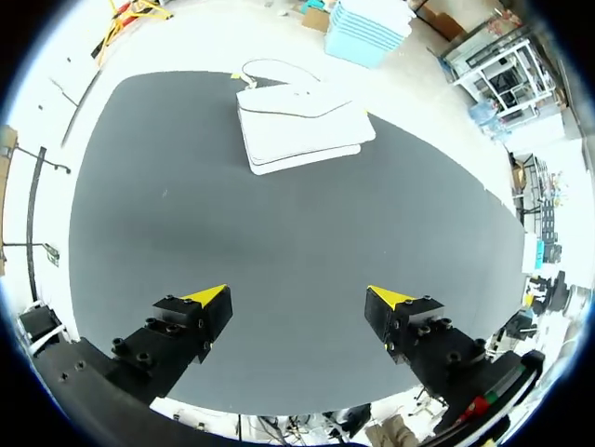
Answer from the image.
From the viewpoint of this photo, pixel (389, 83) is 142.7 cm away.
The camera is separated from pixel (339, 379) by 31.3 cm.
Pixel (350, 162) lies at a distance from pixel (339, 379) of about 44.5 cm.
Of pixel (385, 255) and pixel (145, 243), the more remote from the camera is pixel (385, 255).
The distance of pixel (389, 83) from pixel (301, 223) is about 197.4 cm.
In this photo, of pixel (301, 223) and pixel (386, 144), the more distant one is pixel (386, 144).
